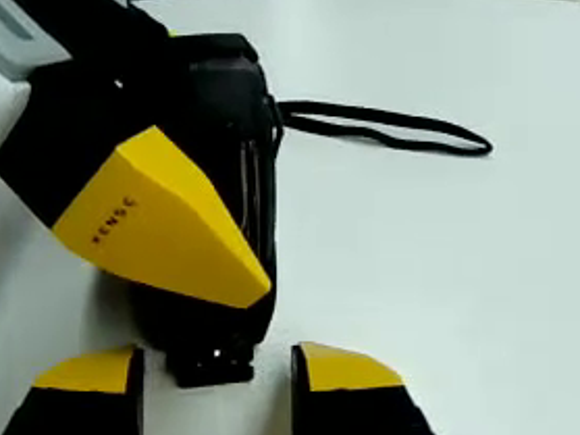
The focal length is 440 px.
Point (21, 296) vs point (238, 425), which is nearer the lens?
point (238, 425)

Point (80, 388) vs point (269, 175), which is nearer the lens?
point (80, 388)

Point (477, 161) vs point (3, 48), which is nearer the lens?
point (3, 48)

